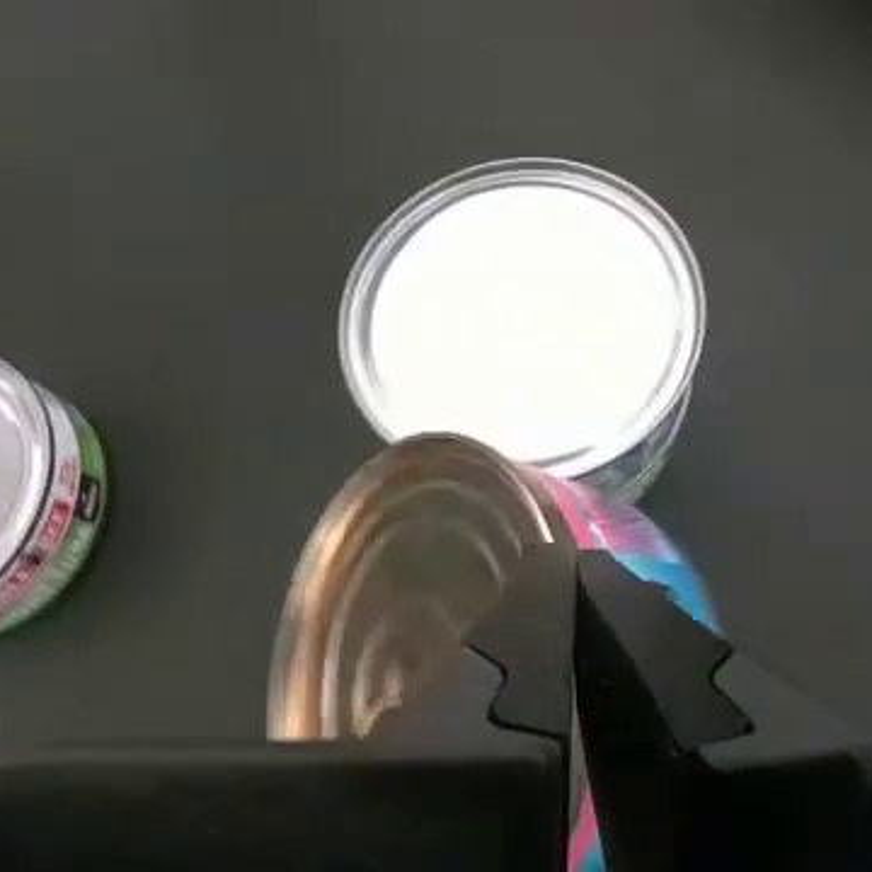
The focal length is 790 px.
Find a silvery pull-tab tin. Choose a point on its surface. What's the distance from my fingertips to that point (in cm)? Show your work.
Where the fingertips would meet: at (574, 575), depth ~ 10.9 cm
Silvery pull-tab tin: at (524, 299), depth ~ 18.8 cm
Ahead = object depth - fingertip depth = 18.8 - 10.9 = 7.9 cm
Right of the fingertips ~ -0.4 cm
Down from the fingertips ~ -5.3 cm
Distance = sqrt(ahead**2 + right**2 + down**2) = sqrt(7.9**2 + (-0.4)**2 + (-5.3)**2) = 9.5 cm
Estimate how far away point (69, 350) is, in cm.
27.7
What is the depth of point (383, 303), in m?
0.195
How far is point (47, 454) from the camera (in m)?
0.225
